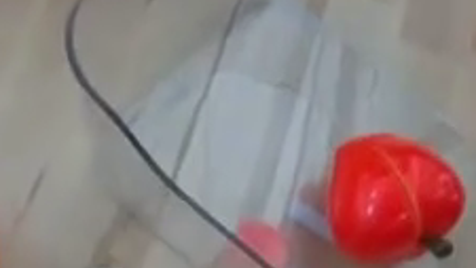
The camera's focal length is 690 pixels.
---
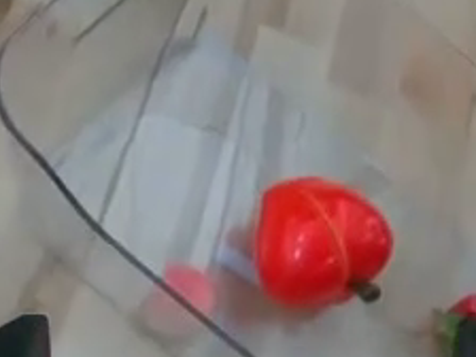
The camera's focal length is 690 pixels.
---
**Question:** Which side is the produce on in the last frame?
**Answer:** right

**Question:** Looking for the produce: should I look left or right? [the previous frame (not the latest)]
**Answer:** right

